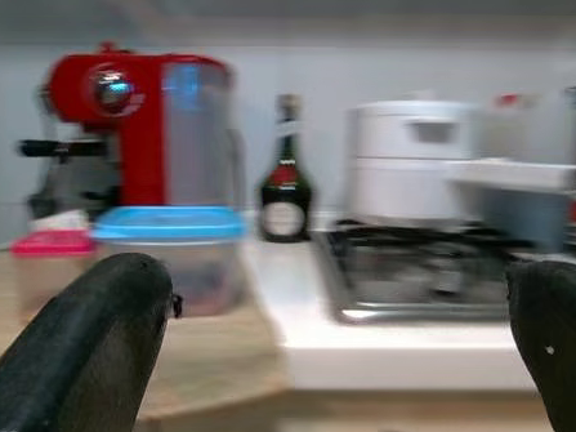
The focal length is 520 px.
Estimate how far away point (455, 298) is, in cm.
46.5
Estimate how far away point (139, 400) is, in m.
0.09
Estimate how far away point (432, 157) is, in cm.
71.4
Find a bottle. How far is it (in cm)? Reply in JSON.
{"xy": [285, 190], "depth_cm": 82.9}
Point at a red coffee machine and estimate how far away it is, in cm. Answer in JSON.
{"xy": [159, 106], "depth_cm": 72.2}
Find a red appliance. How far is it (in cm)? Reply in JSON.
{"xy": [112, 90], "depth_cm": 70.7}
